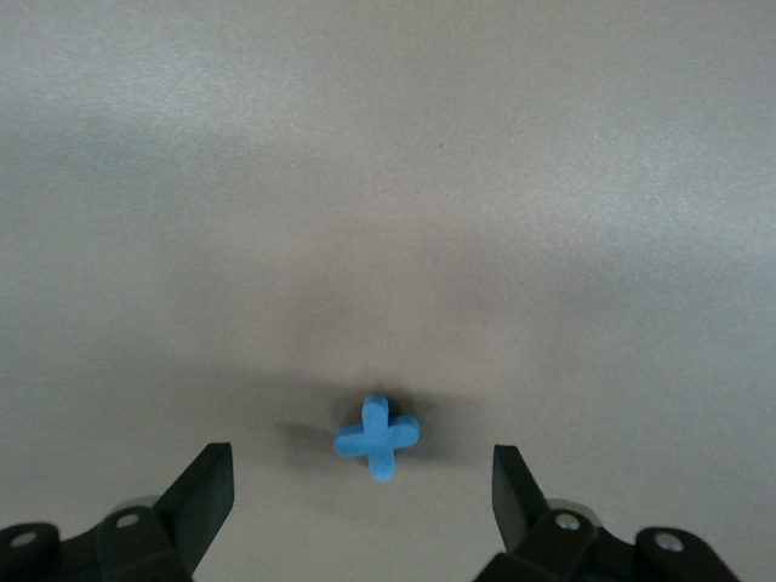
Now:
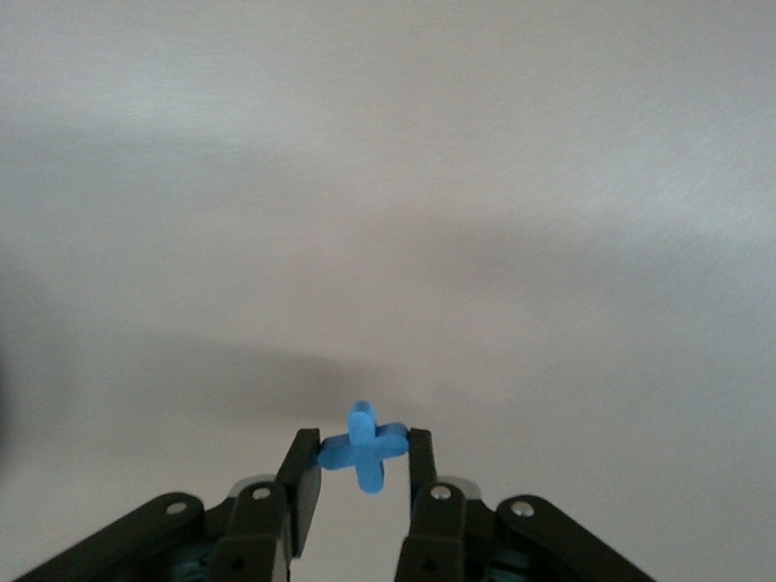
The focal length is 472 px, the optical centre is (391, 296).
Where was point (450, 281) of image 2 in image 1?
[312, 220]
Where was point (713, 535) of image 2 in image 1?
hidden
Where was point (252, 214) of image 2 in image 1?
[64, 127]
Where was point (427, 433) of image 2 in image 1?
on the gripper
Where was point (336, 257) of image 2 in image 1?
[171, 186]
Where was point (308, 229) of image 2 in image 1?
[135, 149]
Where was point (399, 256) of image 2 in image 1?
[248, 186]
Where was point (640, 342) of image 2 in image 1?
[547, 302]
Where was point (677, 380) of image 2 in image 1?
[592, 350]
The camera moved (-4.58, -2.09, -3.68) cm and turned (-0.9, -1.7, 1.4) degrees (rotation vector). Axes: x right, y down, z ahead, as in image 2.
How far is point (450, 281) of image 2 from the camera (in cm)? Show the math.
In image 1: (312, 220)
Lens distortion: small
Without the rotation = (312, 220) rotated by (0.9, 1.7, -1.4) degrees = (324, 215)
Shift in x = 324 - 450 = -126 px
Pixels from centre = 324 - 391 = -67 px
Depth = (focal length * move right - pixels from centre * move ahead) / shift = (472 * (-4.58) - (-67) * (-3.68)) / (-126) = (-2161.76 - 246.56) / (-126) = -2408.32 / (-126) = 19.1 cm
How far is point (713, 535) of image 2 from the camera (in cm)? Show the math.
In image 1: hidden, so can't triangulate
Depth by eye: about 21.3 cm
